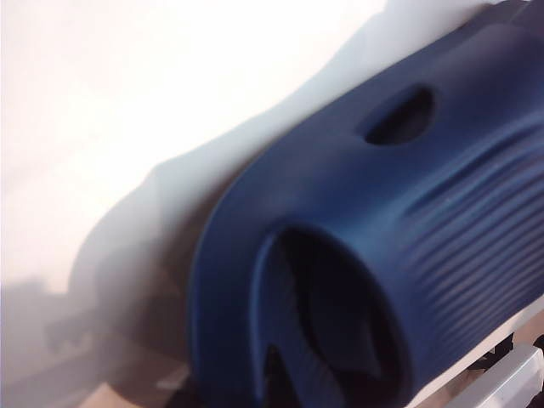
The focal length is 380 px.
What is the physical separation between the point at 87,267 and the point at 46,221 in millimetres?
17

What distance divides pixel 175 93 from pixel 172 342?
83mm

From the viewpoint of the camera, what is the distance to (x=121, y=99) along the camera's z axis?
0.349 ft

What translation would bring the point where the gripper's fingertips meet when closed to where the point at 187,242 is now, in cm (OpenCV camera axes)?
(-2.1, -2.5, 3.4)

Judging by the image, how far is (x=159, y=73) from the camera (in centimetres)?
11.1

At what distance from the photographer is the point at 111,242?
11.2 cm

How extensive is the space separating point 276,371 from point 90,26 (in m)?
0.10

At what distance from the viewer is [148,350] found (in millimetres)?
128

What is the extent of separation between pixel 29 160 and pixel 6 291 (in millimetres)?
34

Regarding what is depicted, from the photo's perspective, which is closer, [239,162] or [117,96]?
[117,96]

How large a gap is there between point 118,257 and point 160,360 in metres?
0.04

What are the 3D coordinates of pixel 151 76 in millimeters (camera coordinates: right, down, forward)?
(-36, -36, 110)

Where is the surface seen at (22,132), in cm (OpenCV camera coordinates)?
(-6.1, -1.7, 9.3)

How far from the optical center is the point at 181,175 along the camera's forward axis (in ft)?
0.40

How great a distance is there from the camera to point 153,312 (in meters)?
0.13

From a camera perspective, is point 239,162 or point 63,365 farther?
point 239,162

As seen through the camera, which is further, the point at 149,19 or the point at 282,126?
the point at 282,126

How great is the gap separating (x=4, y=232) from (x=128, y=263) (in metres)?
0.03

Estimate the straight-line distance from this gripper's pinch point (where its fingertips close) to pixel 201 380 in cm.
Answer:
1.4

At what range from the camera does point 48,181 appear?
0.10m

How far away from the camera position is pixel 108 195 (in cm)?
10.9

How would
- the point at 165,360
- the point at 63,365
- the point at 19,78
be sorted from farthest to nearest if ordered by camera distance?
the point at 165,360 → the point at 63,365 → the point at 19,78

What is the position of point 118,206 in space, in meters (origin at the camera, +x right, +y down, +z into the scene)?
(-0.046, 0.000, 0.112)

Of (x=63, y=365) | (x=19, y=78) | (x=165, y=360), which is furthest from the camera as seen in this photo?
(x=165, y=360)

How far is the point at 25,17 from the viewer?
0.290 ft
